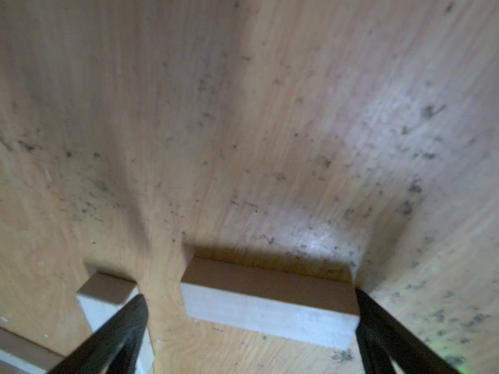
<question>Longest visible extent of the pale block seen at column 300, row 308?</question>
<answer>7.1 centimeters</answer>
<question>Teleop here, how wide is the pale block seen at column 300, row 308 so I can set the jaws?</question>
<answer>2.6 centimeters</answer>
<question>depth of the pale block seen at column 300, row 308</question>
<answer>8.0 centimeters</answer>
